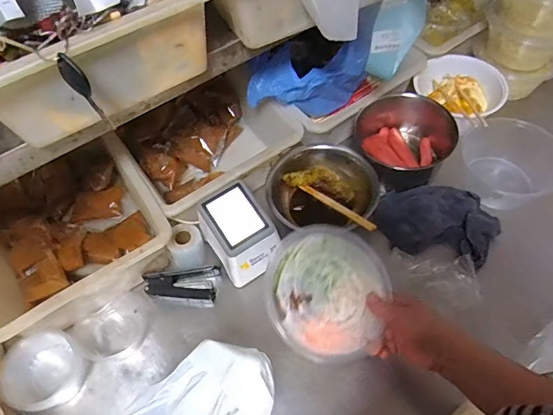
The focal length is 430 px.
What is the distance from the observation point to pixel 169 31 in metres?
0.458

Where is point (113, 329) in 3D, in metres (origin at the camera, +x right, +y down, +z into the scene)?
(-0.252, 0.188, 0.661)

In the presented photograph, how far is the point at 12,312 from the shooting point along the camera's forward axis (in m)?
0.621

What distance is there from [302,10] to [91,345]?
562 millimetres

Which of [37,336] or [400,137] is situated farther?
[400,137]

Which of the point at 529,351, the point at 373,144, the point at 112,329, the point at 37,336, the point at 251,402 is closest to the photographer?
the point at 251,402

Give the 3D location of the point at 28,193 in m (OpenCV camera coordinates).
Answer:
(-0.429, -0.025, 0.740)

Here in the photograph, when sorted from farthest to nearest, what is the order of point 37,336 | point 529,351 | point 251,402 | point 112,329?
1. point 529,351
2. point 112,329
3. point 37,336
4. point 251,402

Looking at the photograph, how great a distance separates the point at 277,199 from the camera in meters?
0.728

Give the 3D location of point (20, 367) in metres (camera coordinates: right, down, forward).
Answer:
(-0.353, 0.221, 0.591)

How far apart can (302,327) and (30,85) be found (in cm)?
38.7

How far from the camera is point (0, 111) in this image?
426 mm

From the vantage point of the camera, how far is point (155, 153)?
0.801 metres

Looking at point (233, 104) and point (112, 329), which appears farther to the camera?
point (233, 104)

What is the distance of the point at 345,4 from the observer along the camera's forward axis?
0.505 m

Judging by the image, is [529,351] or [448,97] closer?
[448,97]

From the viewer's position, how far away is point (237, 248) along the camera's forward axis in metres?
0.645

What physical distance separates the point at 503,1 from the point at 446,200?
14.39 inches

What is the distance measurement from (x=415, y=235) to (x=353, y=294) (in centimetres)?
21.0

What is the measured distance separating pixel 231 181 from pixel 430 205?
0.334m

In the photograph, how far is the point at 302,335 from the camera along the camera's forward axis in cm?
49.3

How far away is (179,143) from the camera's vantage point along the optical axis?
798 millimetres

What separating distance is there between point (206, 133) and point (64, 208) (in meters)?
0.291
